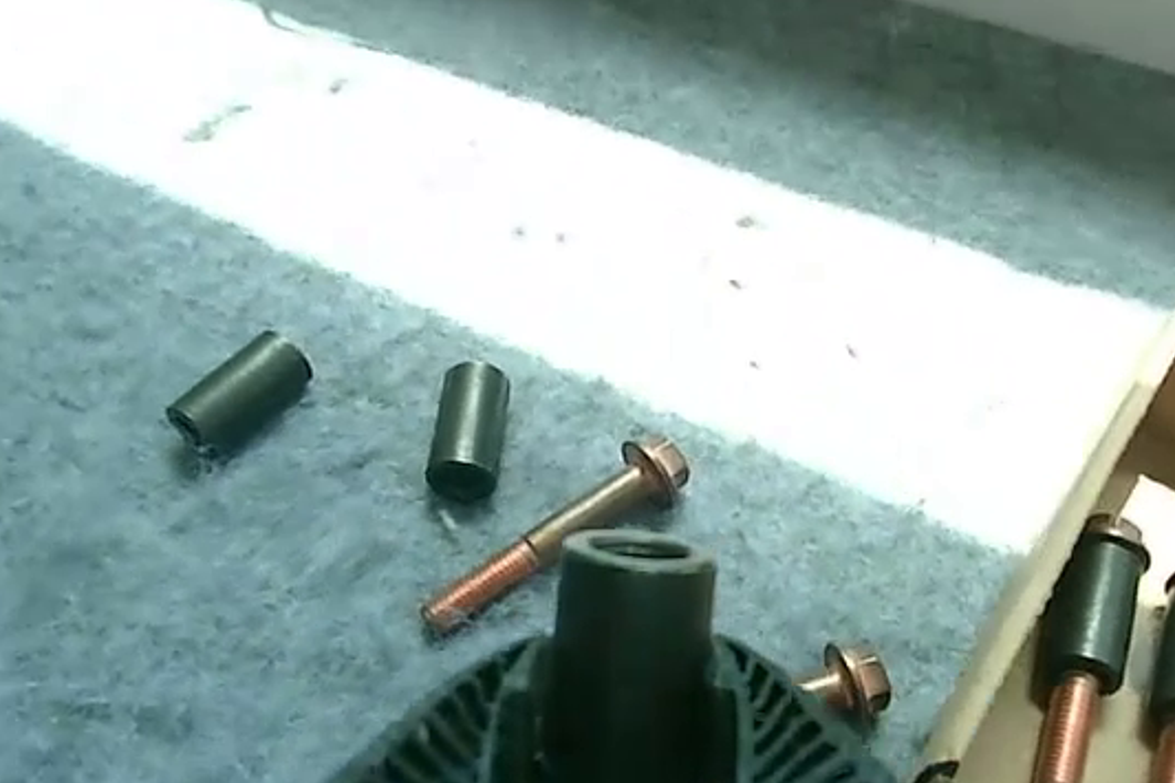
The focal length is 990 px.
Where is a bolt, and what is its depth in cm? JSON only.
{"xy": [653, 475], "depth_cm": 25.2}
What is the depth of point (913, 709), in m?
0.23
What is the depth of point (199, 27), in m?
0.38
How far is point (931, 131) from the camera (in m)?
0.37
